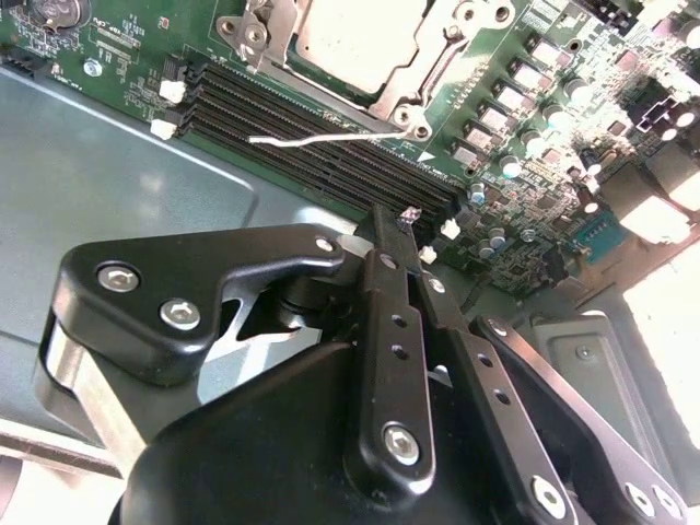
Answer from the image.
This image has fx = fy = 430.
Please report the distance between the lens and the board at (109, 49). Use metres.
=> 0.189 m
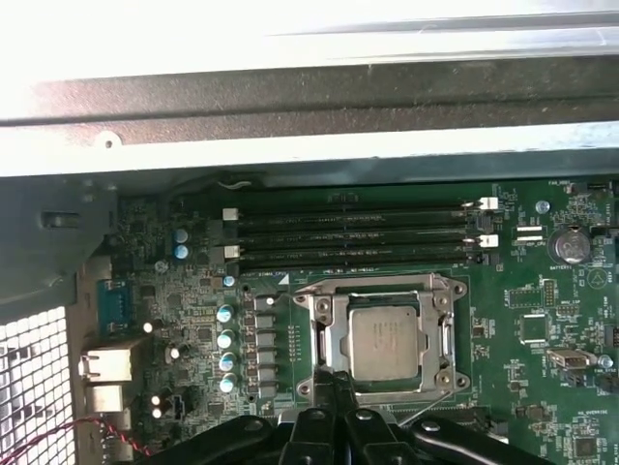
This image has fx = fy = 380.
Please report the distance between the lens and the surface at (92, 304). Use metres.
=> 0.208 m
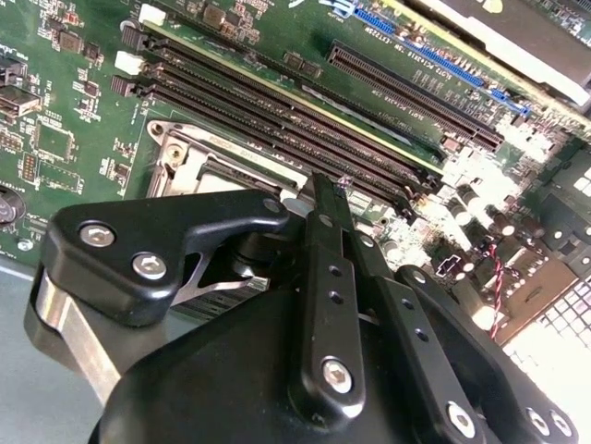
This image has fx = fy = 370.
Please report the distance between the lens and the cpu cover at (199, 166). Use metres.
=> 0.177 m
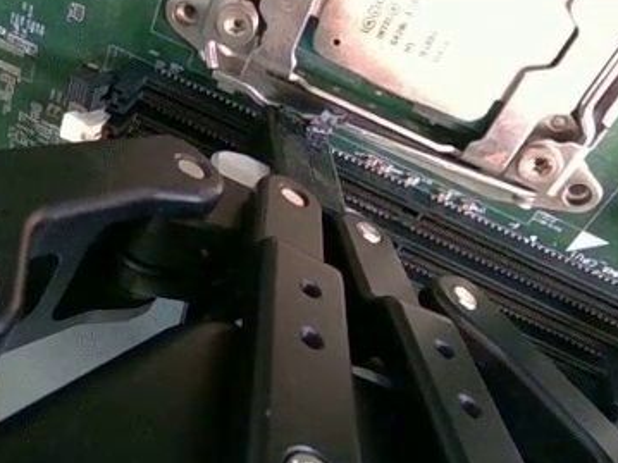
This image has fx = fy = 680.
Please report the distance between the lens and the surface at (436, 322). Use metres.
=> 0.105 m
